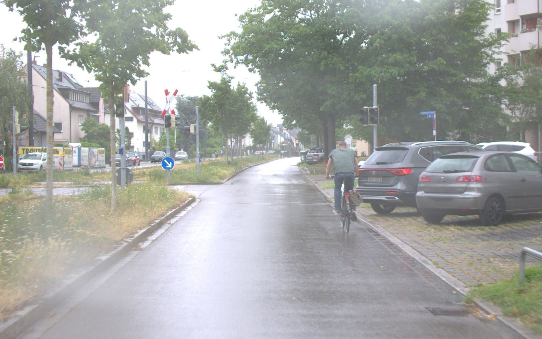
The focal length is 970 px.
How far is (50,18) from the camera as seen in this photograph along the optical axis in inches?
558

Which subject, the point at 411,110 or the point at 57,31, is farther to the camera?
the point at 411,110

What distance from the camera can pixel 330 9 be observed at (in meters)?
58.1

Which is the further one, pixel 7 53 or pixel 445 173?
pixel 7 53

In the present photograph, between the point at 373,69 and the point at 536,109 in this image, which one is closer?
the point at 373,69

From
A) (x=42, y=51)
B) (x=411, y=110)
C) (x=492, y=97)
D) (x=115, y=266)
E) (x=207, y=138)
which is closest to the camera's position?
(x=115, y=266)

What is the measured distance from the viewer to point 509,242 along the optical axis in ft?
50.3

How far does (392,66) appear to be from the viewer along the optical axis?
184 feet

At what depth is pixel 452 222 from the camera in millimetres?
19451

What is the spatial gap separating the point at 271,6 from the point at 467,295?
2122 inches

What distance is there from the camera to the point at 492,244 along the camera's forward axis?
15.2m

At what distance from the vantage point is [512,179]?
18.5 metres

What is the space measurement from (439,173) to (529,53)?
52960 mm

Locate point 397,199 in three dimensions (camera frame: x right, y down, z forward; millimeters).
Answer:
(2839, 723, 21317)

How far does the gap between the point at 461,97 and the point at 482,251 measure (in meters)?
43.9

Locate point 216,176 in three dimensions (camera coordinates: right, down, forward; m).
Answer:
(-2.36, 0.46, 42.99)

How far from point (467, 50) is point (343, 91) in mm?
8063

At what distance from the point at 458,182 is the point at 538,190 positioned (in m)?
1.81

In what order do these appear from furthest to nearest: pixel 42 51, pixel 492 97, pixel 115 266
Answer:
pixel 492 97 → pixel 42 51 → pixel 115 266

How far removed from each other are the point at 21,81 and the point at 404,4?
2753 cm

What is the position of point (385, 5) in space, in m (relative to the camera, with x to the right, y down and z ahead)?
(7.40, -10.13, 61.50)

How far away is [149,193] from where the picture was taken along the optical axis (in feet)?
76.2

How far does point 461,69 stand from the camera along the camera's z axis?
188 feet
